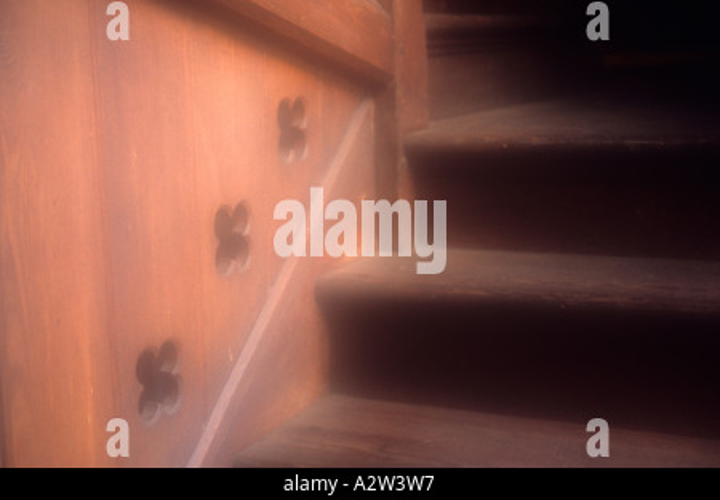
Tell me the distance from the viewpoint to the clover-shaped cutout at (159,383). Use a full sentence.
The image puts the clover-shaped cutout at (159,383) at a depth of 1.33 metres.
Tell me the actual length of the clover-shaped cutout at (159,383). Use a full sentence.
The real-world length of the clover-shaped cutout at (159,383) comes to approximately 0.09 metres.
